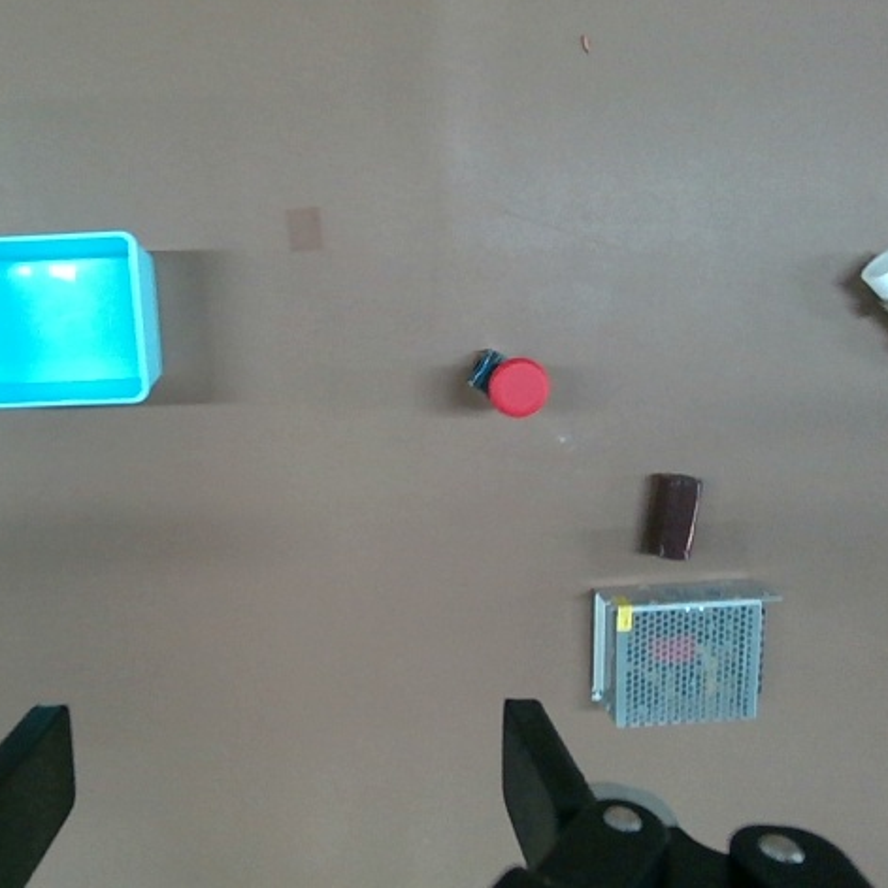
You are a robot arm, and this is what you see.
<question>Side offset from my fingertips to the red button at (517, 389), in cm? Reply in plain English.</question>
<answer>Compared with the fingertips, the red button at (517, 389) sits off to the side by 12.5 cm right.</answer>
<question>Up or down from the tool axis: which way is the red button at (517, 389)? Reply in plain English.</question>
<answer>In the gripper's frame, the vertical direction toward the red button at (517, 389) is up.</answer>
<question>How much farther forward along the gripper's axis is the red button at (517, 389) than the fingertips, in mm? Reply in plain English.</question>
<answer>For the fingertips to be even with the red button at (517, 389), the arm must advance 312 mm.</answer>
